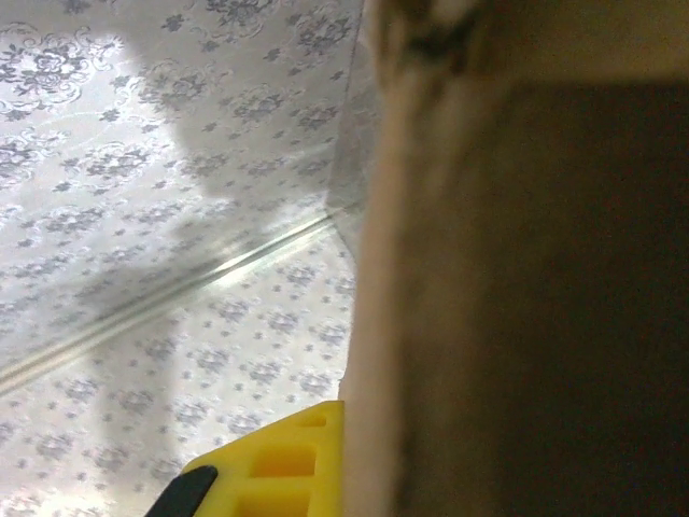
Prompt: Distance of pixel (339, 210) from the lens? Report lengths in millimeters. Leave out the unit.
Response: 671

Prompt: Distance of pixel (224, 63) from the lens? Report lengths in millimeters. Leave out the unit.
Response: 312

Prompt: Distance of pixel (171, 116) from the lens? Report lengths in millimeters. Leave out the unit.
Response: 335

